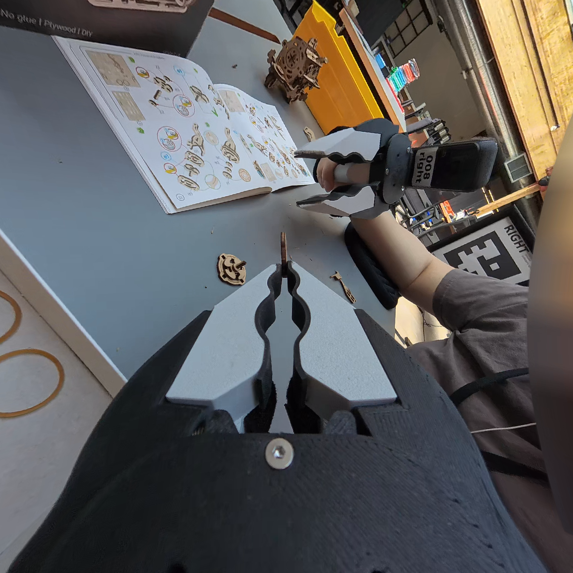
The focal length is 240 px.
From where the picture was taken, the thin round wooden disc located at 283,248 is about 14.7 centimeters away.
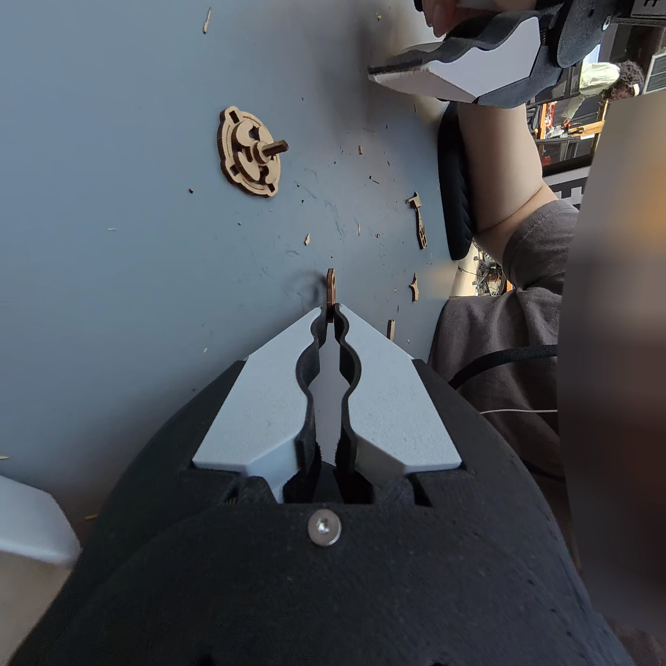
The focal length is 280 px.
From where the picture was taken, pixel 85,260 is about 7.5 centimeters away.
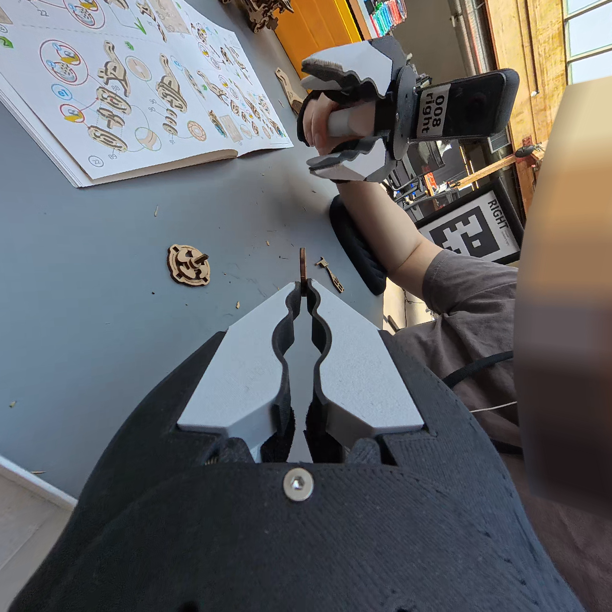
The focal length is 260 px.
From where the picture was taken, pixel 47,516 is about 9.5 centimeters away.
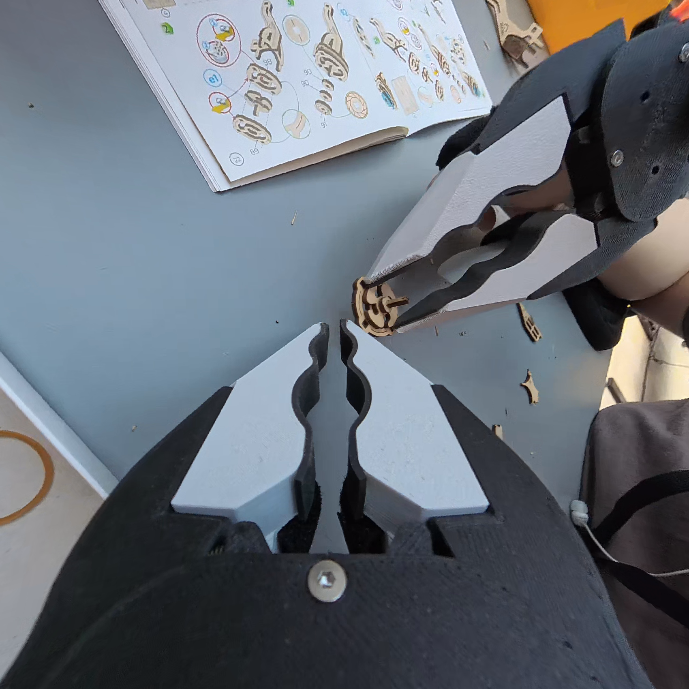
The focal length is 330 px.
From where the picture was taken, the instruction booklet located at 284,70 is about 16.8 centimeters away.
